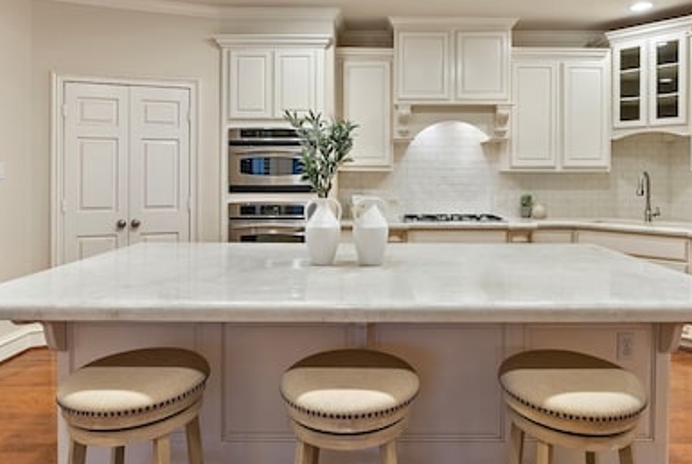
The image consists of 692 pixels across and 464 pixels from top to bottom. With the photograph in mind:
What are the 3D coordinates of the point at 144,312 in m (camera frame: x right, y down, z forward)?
(-0.56, 0.22, 1.54)

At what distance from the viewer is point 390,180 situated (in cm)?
488

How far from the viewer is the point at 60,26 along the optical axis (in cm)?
401

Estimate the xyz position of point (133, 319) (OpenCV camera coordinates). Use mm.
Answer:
(-596, 240, 1542)

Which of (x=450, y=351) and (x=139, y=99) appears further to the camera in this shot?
(x=139, y=99)

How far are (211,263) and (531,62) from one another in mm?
3555

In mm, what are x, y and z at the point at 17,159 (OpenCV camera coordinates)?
(-2403, -554, 3938)

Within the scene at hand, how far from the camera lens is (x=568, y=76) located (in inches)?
175

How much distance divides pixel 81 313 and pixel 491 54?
3871 mm

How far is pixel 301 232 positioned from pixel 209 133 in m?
1.13

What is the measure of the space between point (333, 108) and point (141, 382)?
3156 millimetres

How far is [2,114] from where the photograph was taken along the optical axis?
379cm

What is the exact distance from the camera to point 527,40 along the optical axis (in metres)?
4.71

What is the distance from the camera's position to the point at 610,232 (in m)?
4.11

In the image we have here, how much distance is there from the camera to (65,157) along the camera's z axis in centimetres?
409

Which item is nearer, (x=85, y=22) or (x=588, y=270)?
(x=588, y=270)

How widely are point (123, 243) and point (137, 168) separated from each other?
2.02 feet

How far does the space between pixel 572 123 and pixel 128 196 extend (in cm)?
385

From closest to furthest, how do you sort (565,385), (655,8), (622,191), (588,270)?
(565,385) → (588,270) → (655,8) → (622,191)

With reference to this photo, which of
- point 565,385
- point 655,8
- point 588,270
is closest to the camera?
point 565,385

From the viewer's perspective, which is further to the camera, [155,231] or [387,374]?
[155,231]

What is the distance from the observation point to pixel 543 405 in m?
1.48

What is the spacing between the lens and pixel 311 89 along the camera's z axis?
4.20 meters
